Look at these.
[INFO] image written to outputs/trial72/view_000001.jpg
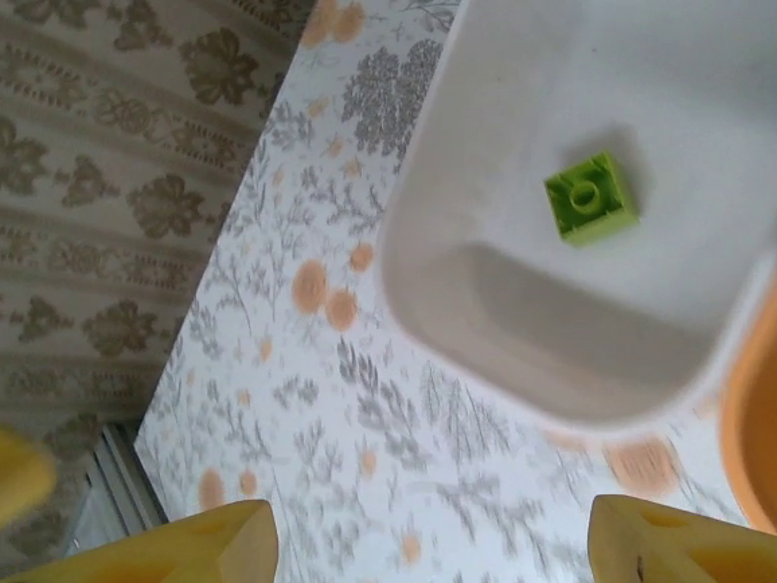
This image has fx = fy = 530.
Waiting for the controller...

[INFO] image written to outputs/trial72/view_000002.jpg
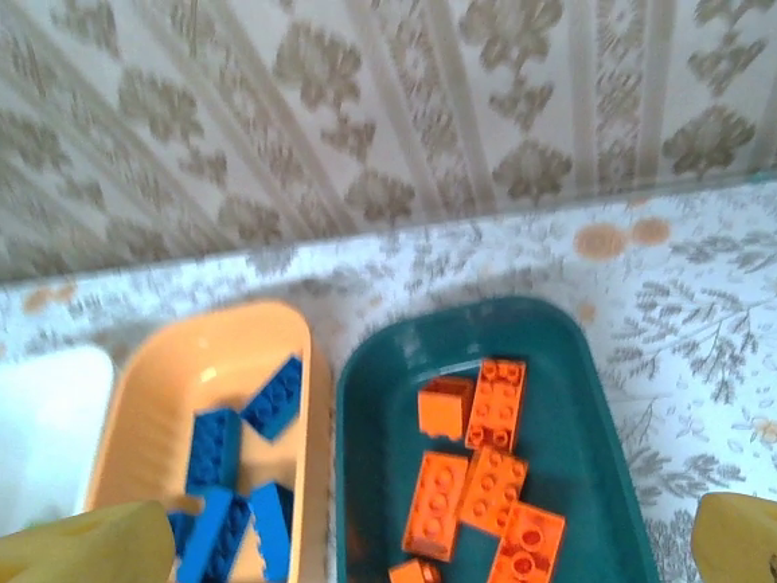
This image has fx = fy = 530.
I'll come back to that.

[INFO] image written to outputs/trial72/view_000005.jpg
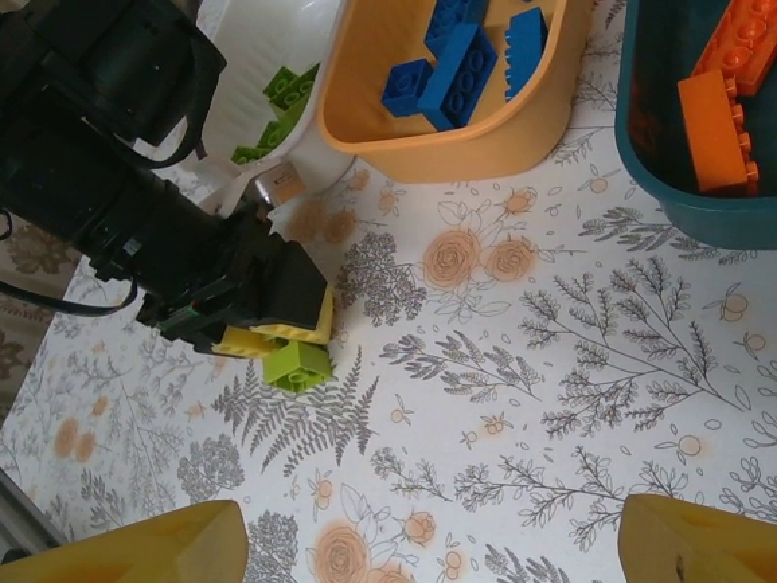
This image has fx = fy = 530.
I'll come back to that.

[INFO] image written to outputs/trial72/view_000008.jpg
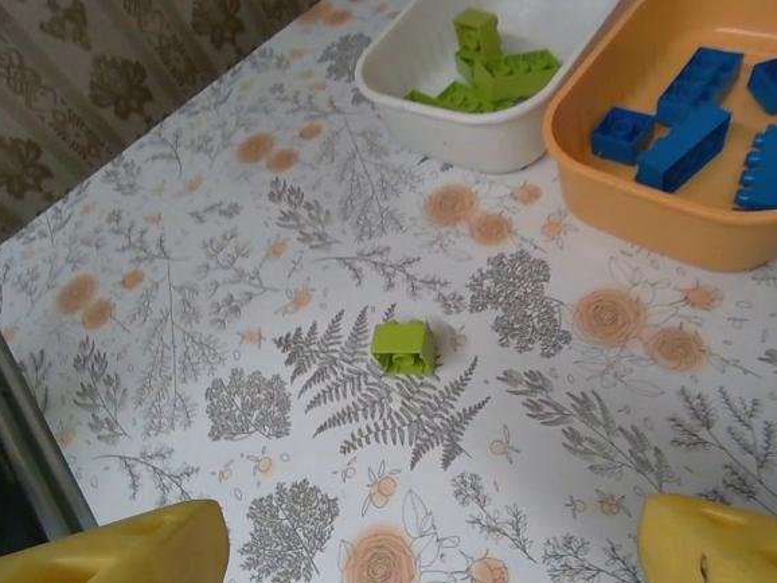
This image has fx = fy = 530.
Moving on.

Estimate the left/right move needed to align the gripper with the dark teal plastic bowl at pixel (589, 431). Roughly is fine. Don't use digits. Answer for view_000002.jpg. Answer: Right by ten centimetres
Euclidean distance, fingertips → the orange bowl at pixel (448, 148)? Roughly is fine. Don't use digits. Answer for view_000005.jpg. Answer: Twenty-four centimetres
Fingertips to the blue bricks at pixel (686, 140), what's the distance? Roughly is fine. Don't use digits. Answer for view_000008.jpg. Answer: Thirty-two centimetres
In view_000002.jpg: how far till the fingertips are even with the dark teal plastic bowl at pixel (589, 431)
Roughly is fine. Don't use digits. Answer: Twenty centimetres
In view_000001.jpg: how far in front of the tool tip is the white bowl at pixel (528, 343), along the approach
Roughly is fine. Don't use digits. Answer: Seventeen centimetres
